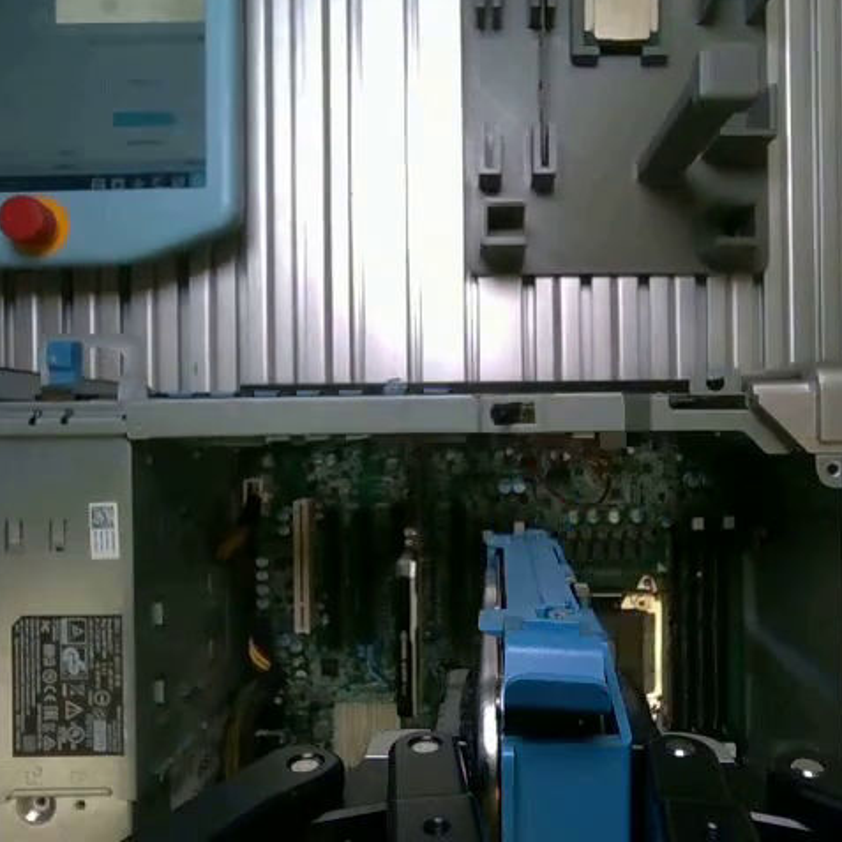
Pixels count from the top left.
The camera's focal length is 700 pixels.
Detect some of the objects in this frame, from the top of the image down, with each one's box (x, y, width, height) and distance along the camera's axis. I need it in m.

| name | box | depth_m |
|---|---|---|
| green circuit board | [245, 436, 472, 318] | 0.460 |
| round metal object | [665, 738, 30, 21] | 0.097 |
| round metal object | [288, 756, 35, 17] | 0.095 |
| round metal object | [791, 757, 33, 21] | 0.095 |
| round metal object | [16, 796, 40, 30] | 0.316 |

